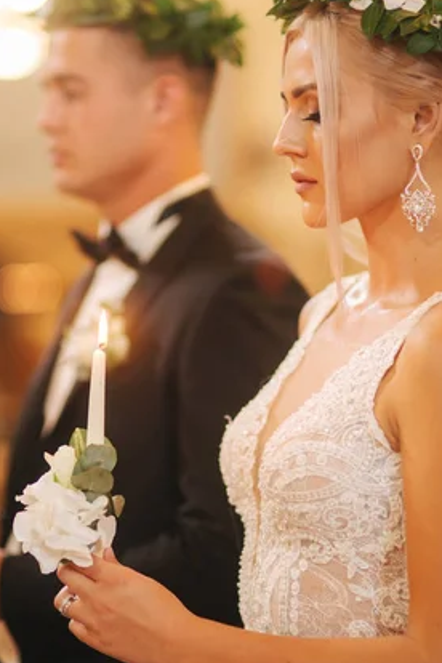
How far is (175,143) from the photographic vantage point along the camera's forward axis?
9.40ft

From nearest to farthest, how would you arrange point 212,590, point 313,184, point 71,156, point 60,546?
point 60,546 < point 313,184 < point 212,590 < point 71,156

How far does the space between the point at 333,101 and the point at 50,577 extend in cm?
121

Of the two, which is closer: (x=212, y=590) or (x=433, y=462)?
(x=433, y=462)

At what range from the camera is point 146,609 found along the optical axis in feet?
5.16

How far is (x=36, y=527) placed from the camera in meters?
1.50

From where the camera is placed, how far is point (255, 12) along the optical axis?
9106 millimetres

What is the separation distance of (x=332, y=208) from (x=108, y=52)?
1.29 meters

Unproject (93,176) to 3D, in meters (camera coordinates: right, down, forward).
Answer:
(-0.29, -0.35, 2.83)

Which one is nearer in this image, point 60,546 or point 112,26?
point 60,546

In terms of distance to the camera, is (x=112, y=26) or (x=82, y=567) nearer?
(x=82, y=567)

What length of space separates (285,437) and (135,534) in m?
0.81

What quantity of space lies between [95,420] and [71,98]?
1477 millimetres

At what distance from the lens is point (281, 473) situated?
173cm

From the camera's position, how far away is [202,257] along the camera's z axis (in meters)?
2.66

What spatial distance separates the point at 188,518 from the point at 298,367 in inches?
22.2

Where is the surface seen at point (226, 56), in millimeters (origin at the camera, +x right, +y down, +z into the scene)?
(14, -667, 3004)

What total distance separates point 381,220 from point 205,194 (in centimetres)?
106

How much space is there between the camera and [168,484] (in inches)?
98.2

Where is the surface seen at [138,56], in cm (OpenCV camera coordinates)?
(-19, -64, 287)

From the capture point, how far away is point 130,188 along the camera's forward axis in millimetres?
2864

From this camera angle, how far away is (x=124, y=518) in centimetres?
249

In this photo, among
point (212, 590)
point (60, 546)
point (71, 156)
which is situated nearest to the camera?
point (60, 546)
